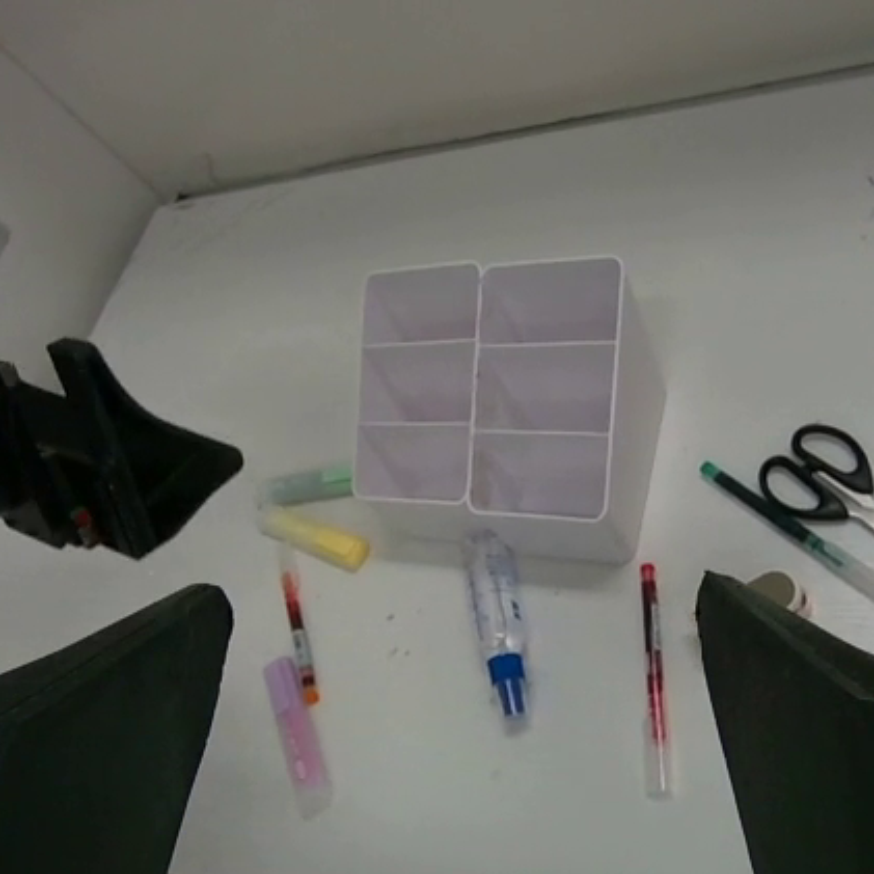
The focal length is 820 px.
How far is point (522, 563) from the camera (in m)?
0.576
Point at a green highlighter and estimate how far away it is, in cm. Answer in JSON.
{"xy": [839, 559], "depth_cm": 47.9}
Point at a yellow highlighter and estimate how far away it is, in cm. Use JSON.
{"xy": [312, 536], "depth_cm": 64.9}
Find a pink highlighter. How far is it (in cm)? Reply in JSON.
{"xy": [299, 740], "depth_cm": 57.1}
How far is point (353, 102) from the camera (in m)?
0.848
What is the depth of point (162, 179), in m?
1.042
